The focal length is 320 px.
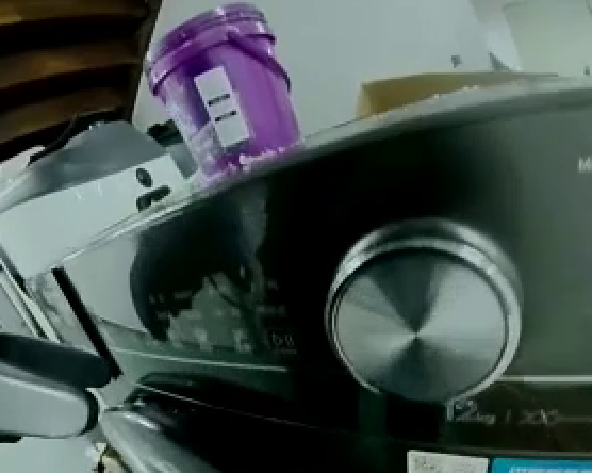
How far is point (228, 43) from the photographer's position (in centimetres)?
34.5

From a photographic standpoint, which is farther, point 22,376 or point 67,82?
point 67,82

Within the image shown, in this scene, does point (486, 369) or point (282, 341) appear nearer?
point (486, 369)

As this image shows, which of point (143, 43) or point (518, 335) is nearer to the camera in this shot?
point (518, 335)

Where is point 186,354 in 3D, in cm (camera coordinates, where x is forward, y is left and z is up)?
(19.0, 7.0, -7.4)

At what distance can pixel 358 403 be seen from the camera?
0.139 m

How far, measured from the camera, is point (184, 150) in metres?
1.180

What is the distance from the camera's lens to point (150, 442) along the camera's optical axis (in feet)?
0.684

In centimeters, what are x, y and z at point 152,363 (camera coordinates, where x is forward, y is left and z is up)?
(21.9, 11.0, -9.4)

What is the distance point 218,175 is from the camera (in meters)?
0.402

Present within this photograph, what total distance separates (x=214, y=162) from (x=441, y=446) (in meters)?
0.363

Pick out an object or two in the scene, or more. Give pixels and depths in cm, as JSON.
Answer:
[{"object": "round silver knob", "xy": [426, 310], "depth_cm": 10.2}]

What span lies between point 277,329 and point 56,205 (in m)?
0.637

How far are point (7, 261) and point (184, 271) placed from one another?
0.743 meters

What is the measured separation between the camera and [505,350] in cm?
9.5

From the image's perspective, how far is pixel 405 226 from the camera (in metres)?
0.109

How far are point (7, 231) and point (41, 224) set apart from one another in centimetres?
11.6

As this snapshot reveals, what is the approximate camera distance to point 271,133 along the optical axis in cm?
38.6
